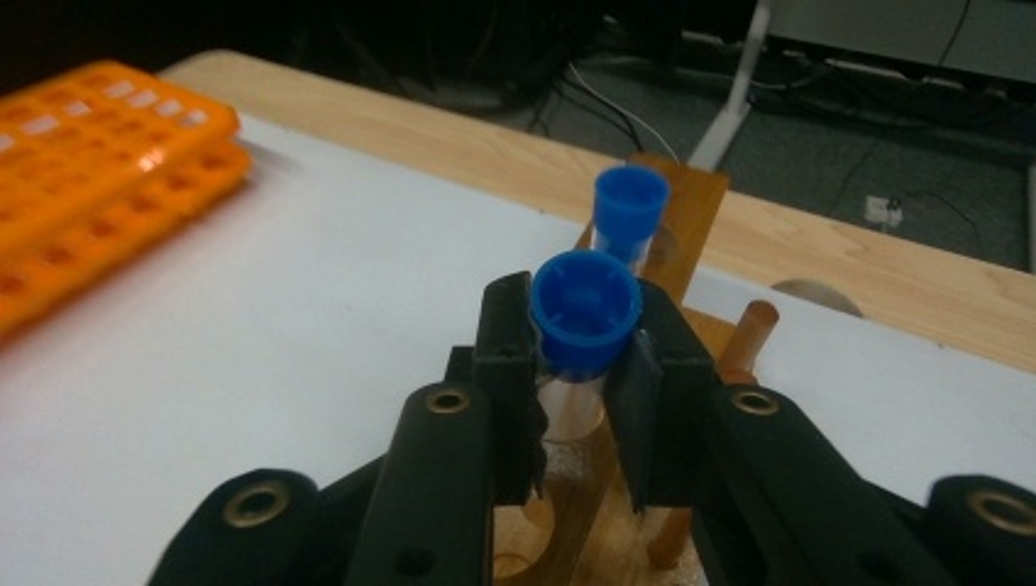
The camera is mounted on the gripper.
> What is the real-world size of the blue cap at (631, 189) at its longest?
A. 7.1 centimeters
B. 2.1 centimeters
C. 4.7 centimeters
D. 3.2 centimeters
B
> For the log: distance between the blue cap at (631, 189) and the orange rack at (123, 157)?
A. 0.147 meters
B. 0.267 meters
B
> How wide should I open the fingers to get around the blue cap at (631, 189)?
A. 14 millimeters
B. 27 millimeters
A
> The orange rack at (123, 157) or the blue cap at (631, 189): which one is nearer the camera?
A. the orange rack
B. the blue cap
B
